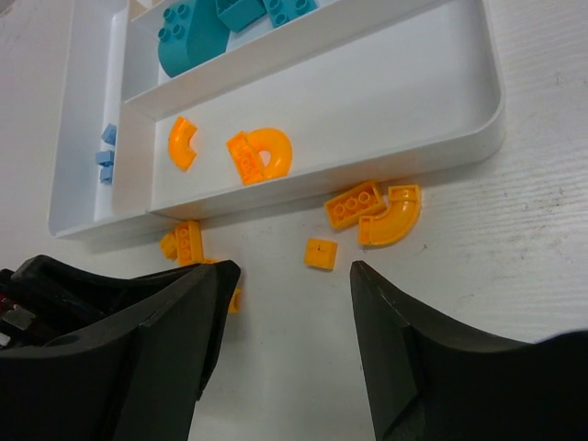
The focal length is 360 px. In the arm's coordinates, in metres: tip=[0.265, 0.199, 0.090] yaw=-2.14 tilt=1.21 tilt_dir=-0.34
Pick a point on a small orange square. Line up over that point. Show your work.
Small orange square: pixel (320, 253)
Going straight down, the gripper lands at: (351, 284)
Gap right in the picture ≈ -0.014 m
Gap up in the picture ≈ 0.018 m
Picture right, in the arm's axes = (cos(yaw), sin(yaw)) = (cos(-2.14), sin(-2.14)) = (-0.539, -0.842)
Picture up, in the arm's axes = (-sin(yaw), cos(yaw)) = (0.842, -0.539)
Move = gap right × picture right + gap up × picture up = -0.014 × (-0.539, -0.842) + 0.018 × (0.842, -0.539) = (0.023, 0.002) m
Goal = tip + move = (0.265, 0.199) + (0.023, 0.002) = (0.288, 0.201) m
Distance to move = √(0.023² + 0.002²) = 0.023 m
Lined up before moving (within 0.02 m)? 0.023 ≥ 0.02, so no
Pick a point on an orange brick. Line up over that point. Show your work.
Orange brick: pixel (354, 205)
Going straight down, the gripper lands at: (351, 284)
Gap right in the picture ≈ 0.007 m
Gap up in the picture ≈ 0.044 m
Picture right, in the arm's axes = (cos(yaw), sin(yaw)) = (cos(-2.14), sin(-2.14)) = (-0.539, -0.842)
Picture up, in the arm's axes = (-sin(yaw), cos(yaw)) = (0.842, -0.539)
Move = gap right × picture right + gap up × picture up = 0.007 × (-0.539, -0.842) + 0.044 × (0.842, -0.539) = (0.033, -0.030) m
Goal = tip + move = (0.265, 0.199) + (0.033, -0.030) = (0.298, 0.169) m
Distance to move = √(0.033² + (-0.030)²) = 0.045 m
Lined up before moving (within 0.02 m)? 0.045 ≥ 0.02, so no
